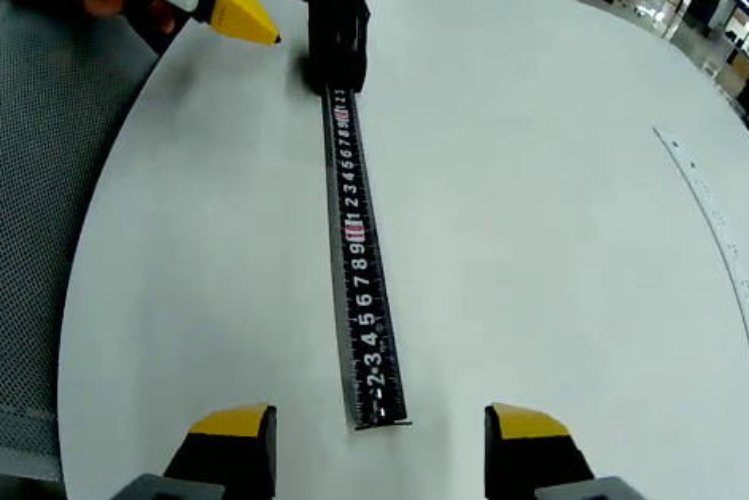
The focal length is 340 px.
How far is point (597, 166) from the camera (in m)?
0.234
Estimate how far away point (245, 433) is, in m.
0.081
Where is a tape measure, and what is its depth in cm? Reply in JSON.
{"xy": [372, 378], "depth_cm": 14.5}
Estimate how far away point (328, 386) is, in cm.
15.6
